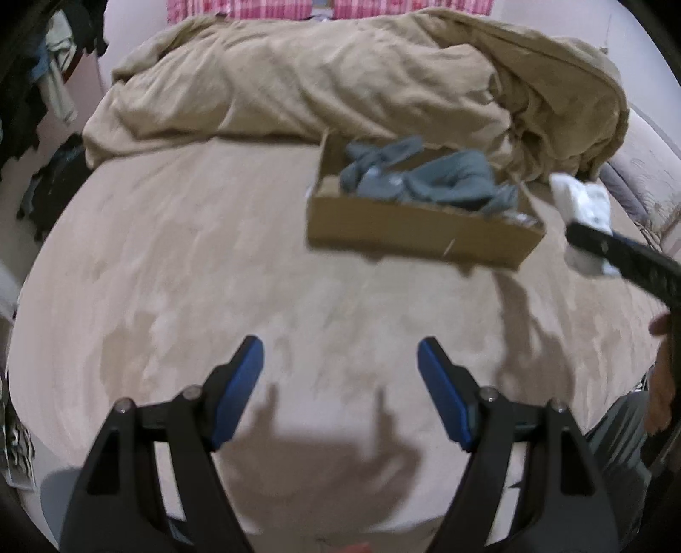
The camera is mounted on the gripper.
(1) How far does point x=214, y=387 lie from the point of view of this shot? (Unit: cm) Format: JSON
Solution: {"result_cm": 7.8}
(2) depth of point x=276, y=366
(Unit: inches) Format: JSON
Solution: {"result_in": 7.4}
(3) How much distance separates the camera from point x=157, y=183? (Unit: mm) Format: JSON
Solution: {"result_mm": 301}
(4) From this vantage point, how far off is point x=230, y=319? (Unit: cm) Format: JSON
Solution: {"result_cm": 20.4}
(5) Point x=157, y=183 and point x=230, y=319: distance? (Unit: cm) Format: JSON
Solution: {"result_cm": 26.6}
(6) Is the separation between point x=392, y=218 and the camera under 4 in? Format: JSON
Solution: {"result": false}
